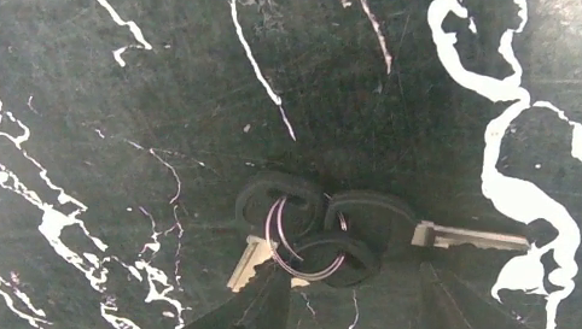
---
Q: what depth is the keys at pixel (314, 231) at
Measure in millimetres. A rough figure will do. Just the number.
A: 143
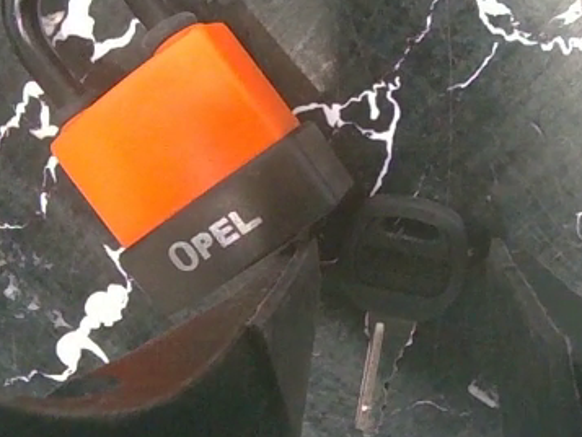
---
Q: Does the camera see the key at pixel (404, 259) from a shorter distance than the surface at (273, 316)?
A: no
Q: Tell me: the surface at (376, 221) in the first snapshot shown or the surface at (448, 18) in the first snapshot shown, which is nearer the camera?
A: surface at (448, 18) in the first snapshot shown
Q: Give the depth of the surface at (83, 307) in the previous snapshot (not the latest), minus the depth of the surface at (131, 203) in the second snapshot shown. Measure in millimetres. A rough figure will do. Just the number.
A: 52
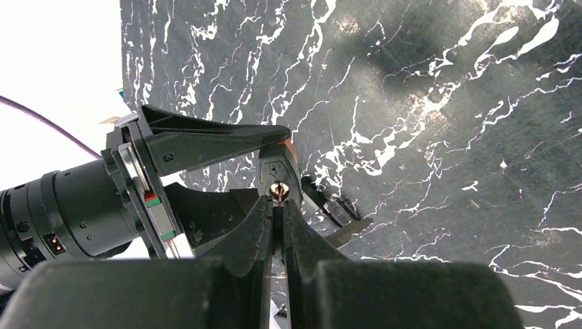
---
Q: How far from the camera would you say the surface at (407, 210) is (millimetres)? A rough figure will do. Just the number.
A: 339
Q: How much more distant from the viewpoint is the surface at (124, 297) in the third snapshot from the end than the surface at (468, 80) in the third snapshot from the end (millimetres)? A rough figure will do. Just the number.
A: 72
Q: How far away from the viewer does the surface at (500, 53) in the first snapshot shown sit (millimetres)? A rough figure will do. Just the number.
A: 108
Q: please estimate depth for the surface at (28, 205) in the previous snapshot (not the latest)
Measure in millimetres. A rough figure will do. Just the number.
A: 173
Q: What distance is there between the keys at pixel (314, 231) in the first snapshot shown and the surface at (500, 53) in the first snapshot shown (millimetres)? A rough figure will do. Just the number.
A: 66
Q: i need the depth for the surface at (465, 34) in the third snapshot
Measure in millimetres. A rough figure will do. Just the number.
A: 232
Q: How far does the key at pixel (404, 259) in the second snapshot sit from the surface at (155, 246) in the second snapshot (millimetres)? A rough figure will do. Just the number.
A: 49
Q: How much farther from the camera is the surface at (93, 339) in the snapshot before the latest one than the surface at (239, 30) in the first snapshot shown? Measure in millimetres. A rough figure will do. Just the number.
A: 65
